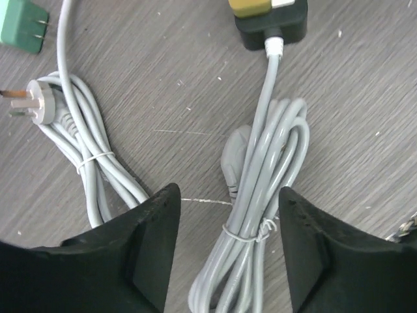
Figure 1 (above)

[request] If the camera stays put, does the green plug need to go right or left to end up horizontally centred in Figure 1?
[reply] Right
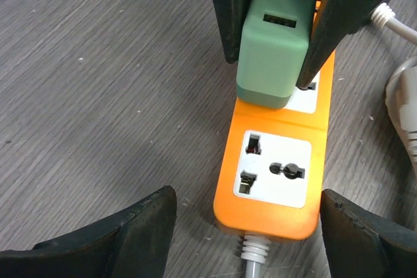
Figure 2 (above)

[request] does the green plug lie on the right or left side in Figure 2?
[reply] Right
